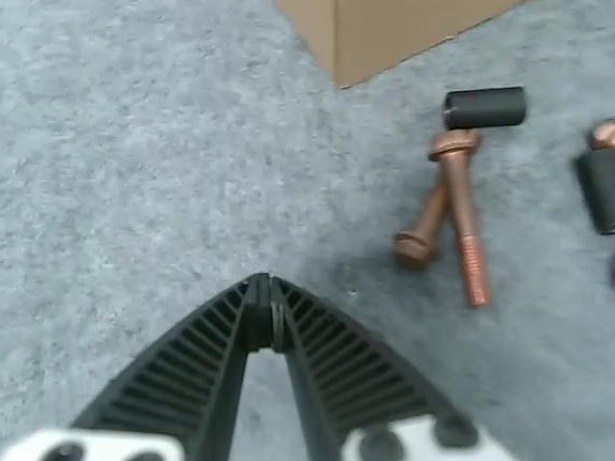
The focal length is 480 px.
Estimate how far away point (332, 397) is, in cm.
8.7
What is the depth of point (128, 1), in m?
0.288
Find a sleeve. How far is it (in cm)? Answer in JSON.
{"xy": [483, 107], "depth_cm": 22.2}
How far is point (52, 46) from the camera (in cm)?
27.8
